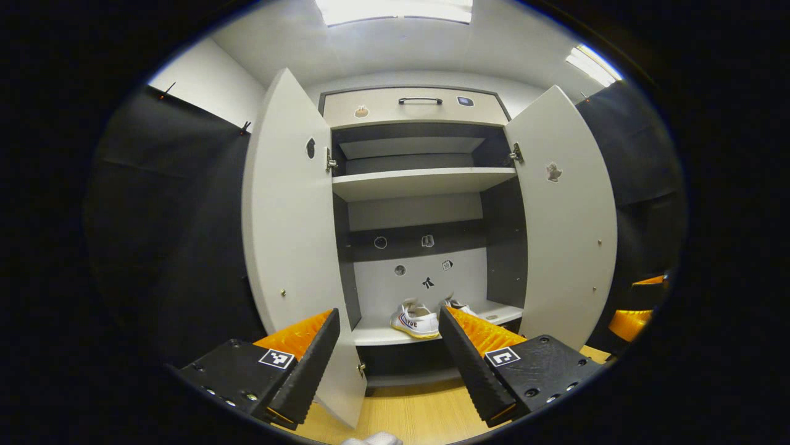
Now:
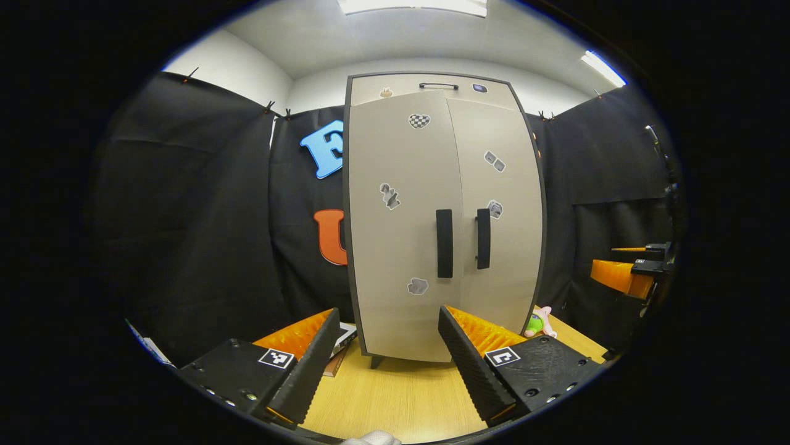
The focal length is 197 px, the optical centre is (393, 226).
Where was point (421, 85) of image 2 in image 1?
[400, 101]
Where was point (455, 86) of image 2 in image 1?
[439, 100]
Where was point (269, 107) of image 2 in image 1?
[245, 128]
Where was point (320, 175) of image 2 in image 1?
hidden
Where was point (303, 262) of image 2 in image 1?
hidden
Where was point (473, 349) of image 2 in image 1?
on the gripper
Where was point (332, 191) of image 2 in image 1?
hidden
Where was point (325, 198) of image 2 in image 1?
hidden
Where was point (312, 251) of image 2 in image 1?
hidden
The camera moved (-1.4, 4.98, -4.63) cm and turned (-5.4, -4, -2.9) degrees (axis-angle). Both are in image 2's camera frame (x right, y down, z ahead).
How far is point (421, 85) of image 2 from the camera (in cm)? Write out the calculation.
Match in image 1: (400, 101)
Lens distortion: too large to triangulate
Estimated depth ≈ 40.4 cm
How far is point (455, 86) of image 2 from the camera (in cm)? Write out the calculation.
Match in image 1: (439, 100)
Lens distortion: too large to triangulate
Estimated depth ≈ 39.6 cm
